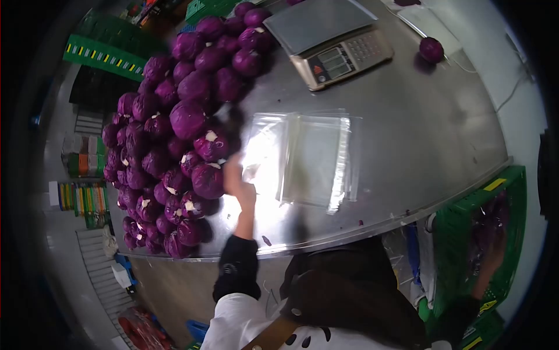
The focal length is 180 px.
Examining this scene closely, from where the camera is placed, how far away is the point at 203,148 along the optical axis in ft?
1.812

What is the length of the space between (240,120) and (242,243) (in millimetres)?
493

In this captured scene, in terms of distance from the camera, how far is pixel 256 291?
0.368 meters

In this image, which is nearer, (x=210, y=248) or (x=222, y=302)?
(x=222, y=302)

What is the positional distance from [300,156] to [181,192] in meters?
0.518

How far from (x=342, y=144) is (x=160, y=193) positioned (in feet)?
2.537

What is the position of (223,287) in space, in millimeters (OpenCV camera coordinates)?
(-130, 258, 337)

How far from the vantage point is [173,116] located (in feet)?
1.509

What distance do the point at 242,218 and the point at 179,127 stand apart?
0.343 metres

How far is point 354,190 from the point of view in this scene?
486 mm

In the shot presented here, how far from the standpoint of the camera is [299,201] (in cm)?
53.5

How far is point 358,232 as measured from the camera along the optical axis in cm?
48.3

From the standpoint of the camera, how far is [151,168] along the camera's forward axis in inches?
22.89

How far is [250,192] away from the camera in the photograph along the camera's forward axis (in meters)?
0.396

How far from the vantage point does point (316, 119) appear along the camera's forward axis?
1.667 ft

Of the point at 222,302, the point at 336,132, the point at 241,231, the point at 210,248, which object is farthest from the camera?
the point at 210,248

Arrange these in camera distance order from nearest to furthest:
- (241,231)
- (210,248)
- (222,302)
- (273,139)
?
1. (222,302)
2. (241,231)
3. (273,139)
4. (210,248)

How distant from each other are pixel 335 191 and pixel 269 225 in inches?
9.77

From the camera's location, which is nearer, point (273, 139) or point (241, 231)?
point (241, 231)

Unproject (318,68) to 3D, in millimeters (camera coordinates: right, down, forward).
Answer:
(121, -335, 483)

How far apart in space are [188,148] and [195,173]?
173 mm

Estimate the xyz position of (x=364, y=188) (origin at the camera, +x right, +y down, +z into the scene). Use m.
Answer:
(0.245, 0.038, 0.477)

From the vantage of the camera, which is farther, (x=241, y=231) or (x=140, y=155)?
(x=140, y=155)
